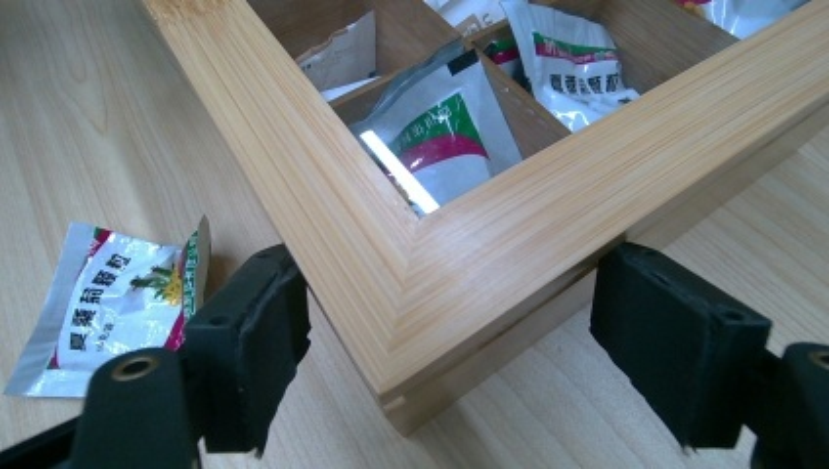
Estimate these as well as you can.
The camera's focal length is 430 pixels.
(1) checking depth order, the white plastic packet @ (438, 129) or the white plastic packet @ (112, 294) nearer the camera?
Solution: The white plastic packet @ (438, 129)
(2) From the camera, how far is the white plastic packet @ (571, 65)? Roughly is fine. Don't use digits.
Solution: Six inches
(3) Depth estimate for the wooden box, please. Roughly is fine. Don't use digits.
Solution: Three inches
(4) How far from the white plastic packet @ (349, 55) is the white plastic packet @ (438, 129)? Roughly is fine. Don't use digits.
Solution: Three inches
